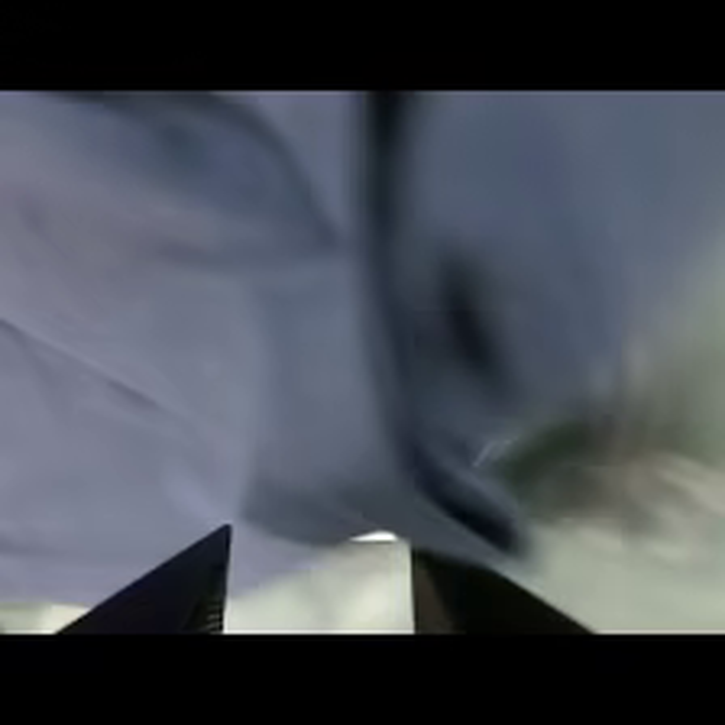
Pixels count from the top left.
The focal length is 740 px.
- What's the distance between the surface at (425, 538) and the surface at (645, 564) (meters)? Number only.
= 0.051
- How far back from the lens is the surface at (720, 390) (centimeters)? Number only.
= 12.8
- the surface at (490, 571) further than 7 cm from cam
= yes
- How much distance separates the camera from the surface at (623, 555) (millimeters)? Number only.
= 155
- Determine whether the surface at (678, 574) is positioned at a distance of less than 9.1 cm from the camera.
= no
